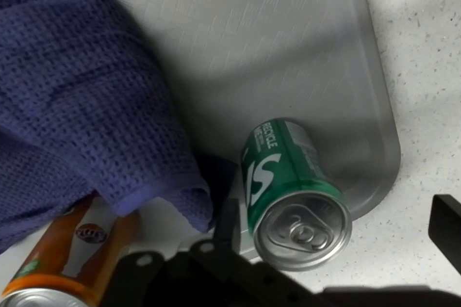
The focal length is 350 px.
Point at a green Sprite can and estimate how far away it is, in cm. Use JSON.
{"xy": [298, 214], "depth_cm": 18.6}
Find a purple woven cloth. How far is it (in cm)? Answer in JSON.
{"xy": [68, 127], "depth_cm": 17.0}
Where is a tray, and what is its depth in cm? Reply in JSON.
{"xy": [266, 58], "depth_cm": 24.7}
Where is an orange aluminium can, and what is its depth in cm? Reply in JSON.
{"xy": [53, 294], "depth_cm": 19.6}
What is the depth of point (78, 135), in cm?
16.9
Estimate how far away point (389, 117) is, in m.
0.258
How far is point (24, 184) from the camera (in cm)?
26.3
